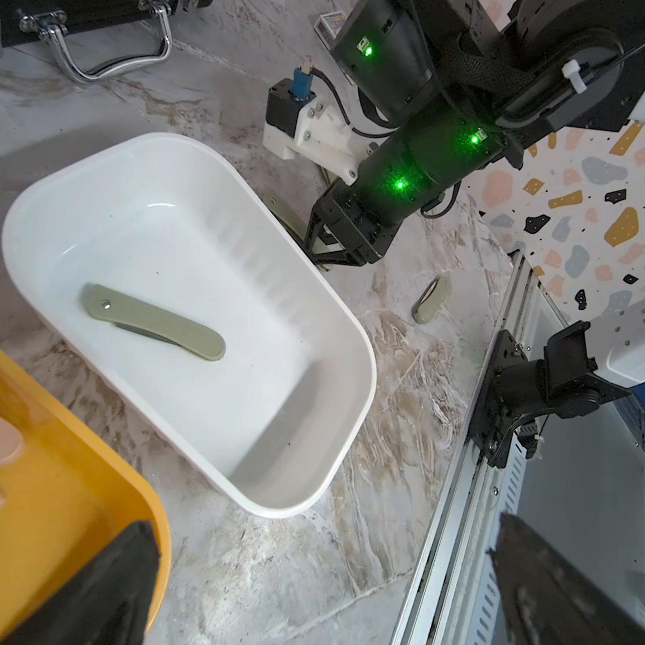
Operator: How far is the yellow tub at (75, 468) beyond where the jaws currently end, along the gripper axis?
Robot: about 9.9 cm
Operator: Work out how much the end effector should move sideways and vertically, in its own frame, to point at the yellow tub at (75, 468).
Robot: 14.8 cm to the left, then 8.3 cm down
